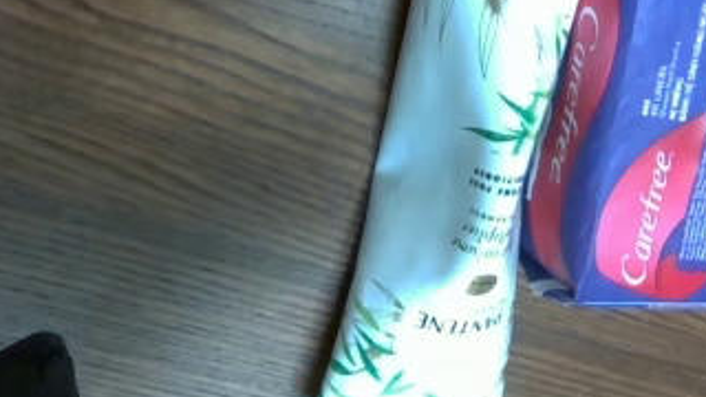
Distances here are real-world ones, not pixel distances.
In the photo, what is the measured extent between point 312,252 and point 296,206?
18mm

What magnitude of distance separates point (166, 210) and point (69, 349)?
5.7 cm

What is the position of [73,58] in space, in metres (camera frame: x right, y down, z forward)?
(-0.083, -0.043, 0.224)

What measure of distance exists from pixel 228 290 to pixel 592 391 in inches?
5.83

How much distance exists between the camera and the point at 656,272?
206 mm

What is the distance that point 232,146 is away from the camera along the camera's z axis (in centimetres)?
23.8

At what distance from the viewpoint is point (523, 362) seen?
0.28 metres

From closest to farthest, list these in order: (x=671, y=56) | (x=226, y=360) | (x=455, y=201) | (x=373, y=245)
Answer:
(x=671, y=56)
(x=455, y=201)
(x=373, y=245)
(x=226, y=360)

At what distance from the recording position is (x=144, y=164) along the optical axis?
236 mm

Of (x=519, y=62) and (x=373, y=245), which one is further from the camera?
(x=373, y=245)

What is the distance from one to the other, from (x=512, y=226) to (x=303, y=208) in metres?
0.07

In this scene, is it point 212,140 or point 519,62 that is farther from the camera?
point 212,140

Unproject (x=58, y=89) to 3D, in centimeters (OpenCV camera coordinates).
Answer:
(-8.8, -3.4, 22.6)

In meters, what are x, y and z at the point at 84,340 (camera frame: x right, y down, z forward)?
(-0.087, 0.046, 0.252)

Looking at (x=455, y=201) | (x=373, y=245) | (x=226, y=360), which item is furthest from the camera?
(x=226, y=360)

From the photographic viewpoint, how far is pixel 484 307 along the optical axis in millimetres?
220

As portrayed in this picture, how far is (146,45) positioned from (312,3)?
0.05 m

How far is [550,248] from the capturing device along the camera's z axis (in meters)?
0.21

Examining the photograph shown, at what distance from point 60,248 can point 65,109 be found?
4.5cm

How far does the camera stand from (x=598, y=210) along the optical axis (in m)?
0.20

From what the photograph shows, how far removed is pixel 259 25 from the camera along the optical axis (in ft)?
0.74

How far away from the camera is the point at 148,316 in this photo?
252 millimetres

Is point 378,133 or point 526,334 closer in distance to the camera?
point 378,133
